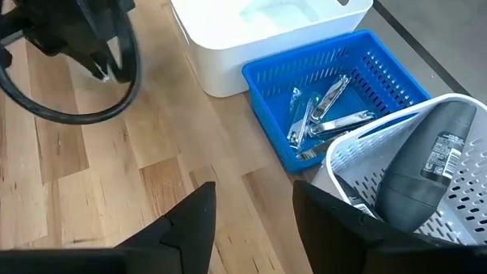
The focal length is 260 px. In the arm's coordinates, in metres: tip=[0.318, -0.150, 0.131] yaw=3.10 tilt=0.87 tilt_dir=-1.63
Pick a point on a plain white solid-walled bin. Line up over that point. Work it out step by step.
Plain white solid-walled bin: at (237, 48)
Going straight down, the gripper lands at: (241, 243)
Error right in the picture ≈ -0.007 m
Error up in the picture ≈ 0.151 m
Picture right, in the arm's axes = (cos(yaw), sin(yaw)) = (cos(3.10), sin(3.10)) = (-0.999, 0.042)
Picture up, in the arm's axes = (-sin(yaw), cos(yaw)) = (-0.042, -0.999)
Move = error right × picture right + error up × picture up = -0.007 × (-0.999, 0.042) + 0.151 × (-0.042, -0.999) = (0.001, -0.151) m
New position = tip + move = (0.318, -0.150) + (0.001, -0.151) = (0.319, -0.301) m
Distance to move = √(0.001² + (-0.151)²) = 0.151 m
Already lined up (within 0.02 m)? 0.151 ≥ 0.02, so no
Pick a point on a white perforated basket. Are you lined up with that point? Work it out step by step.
White perforated basket: at (470, 201)
Going straight down, the gripper lands at: (241, 243)
Error right in the picture ≈ 0.204 m
Error up in the picture ≈ 0.033 m
Picture right, in the arm's axes = (cos(yaw), sin(yaw)) = (cos(3.10), sin(3.10)) = (-0.999, 0.042)
Picture up, in the arm's axes = (-sin(yaw), cos(yaw)) = (-0.042, -0.999)
Move = error right × picture right + error up × picture up = 0.204 × (-0.999, 0.042) + 0.033 × (-0.042, -0.999) = (-0.205, -0.024) m
New position = tip + move = (0.318, -0.150) + (-0.205, -0.024) = (0.113, -0.174) m
Distance to move = √((-0.205)² + (-0.024)²) = 0.206 m
Lined up (within 0.02 m)? 0.206 ≥ 0.02, so no
